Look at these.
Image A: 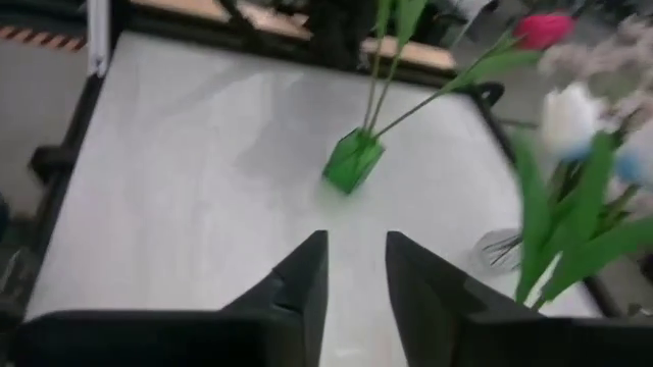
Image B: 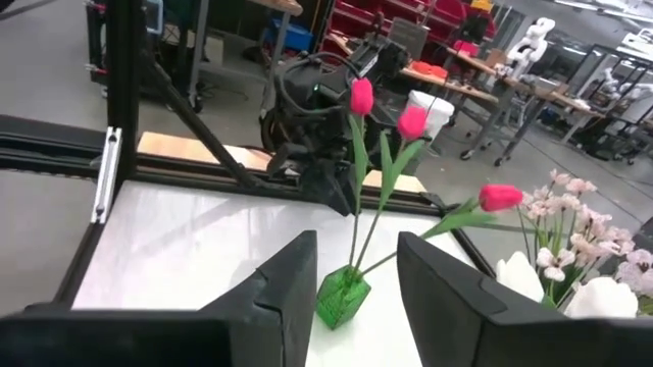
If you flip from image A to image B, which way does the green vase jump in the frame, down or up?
down

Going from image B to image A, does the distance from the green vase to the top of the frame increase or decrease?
decrease

